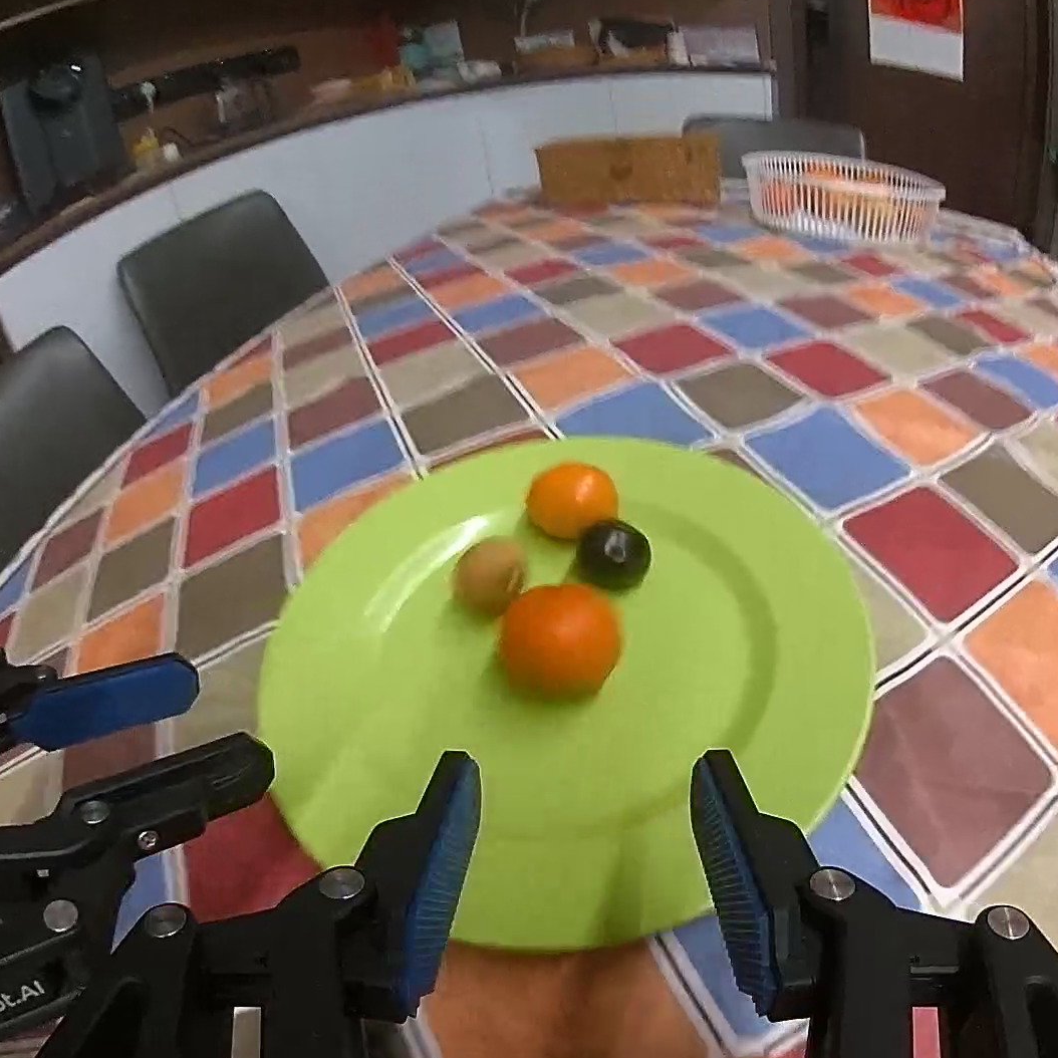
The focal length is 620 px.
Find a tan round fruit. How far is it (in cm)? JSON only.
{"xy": [488, 574], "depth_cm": 21.9}
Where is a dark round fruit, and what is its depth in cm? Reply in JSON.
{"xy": [613, 554], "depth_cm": 22.6}
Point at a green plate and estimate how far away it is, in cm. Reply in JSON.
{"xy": [395, 713], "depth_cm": 20.9}
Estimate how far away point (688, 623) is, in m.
0.224
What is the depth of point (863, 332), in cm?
39.5
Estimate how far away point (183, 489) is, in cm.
34.8
